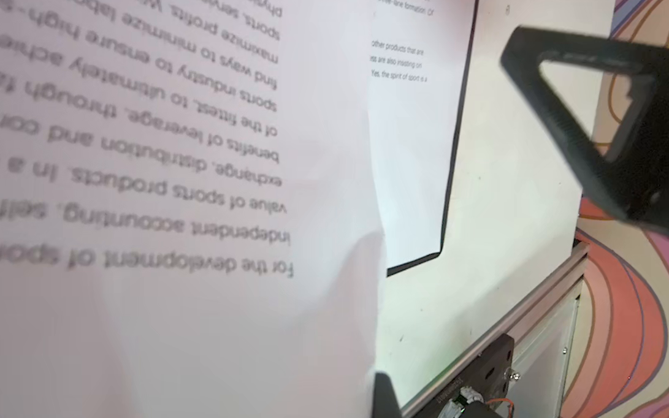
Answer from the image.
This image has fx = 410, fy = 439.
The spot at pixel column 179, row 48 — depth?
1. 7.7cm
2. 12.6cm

2

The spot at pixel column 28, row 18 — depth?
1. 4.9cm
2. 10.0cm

2

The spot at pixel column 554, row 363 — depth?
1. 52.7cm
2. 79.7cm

1

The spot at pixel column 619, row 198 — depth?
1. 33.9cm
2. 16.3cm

2

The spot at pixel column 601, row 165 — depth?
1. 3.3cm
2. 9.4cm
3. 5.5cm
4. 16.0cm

4

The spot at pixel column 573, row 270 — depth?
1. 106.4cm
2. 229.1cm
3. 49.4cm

3

